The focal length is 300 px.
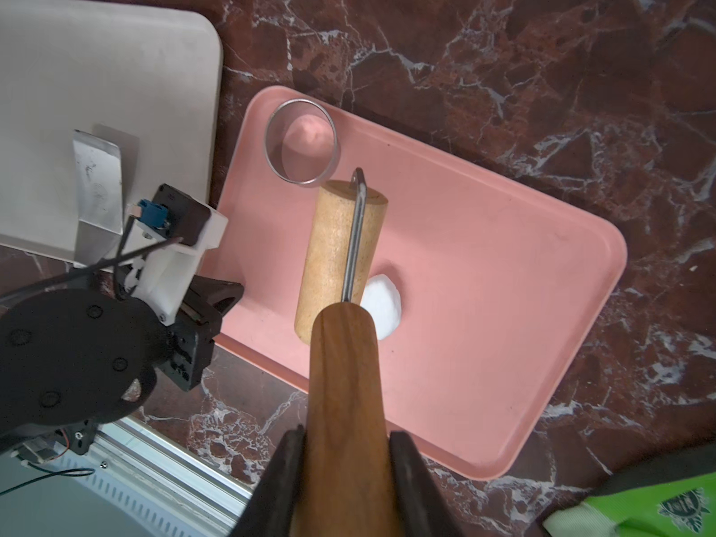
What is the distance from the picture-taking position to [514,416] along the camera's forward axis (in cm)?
31.8

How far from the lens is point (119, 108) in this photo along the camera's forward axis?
0.33m

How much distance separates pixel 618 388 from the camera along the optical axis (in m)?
0.31

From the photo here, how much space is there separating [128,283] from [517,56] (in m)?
0.38

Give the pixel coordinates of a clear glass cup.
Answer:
(301, 141)

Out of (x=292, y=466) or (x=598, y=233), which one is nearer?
(x=292, y=466)

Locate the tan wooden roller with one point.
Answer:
(339, 260)

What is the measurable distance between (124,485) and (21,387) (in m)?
0.40

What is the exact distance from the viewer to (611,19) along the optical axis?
0.885 feet

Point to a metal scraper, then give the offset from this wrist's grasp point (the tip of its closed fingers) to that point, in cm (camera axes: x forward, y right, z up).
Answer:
(96, 186), offset (24.4, -30.3, 14.1)

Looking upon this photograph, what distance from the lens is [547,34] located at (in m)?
0.28

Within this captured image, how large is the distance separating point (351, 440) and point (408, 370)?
262 millimetres

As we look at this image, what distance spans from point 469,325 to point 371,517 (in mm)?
271

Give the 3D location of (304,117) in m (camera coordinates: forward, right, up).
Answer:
(0.309, -0.056, 0.144)

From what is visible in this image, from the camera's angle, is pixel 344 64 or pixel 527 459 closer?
pixel 344 64

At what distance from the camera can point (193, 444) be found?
37.6 cm

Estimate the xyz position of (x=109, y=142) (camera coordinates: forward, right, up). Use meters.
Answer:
(0.321, -0.275, 0.130)

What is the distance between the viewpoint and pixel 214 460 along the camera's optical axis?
1.230 feet

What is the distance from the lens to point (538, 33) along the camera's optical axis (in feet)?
0.91

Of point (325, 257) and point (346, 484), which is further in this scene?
point (325, 257)
